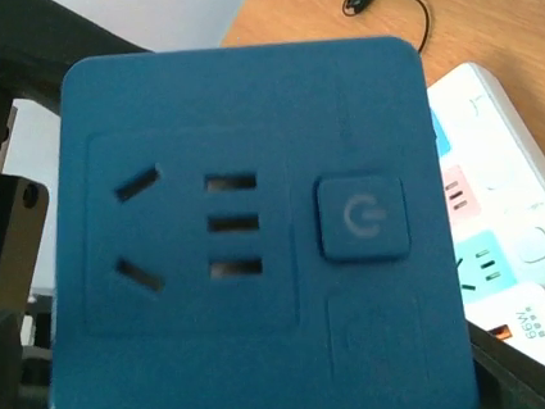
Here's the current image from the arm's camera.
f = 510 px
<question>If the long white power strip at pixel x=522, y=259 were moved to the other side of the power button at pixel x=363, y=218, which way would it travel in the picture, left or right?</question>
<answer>left</answer>
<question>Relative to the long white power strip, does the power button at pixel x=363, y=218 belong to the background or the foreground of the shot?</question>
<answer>the foreground</answer>
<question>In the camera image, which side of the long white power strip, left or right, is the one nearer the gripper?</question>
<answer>left</answer>
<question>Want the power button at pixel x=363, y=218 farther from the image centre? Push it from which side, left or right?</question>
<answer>left</answer>
